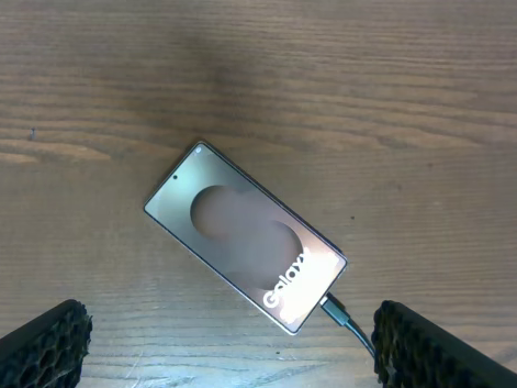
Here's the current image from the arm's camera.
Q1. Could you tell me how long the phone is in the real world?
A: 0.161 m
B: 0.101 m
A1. A

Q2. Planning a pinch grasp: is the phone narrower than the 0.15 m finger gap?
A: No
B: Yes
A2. B

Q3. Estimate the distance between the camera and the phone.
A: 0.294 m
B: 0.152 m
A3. A

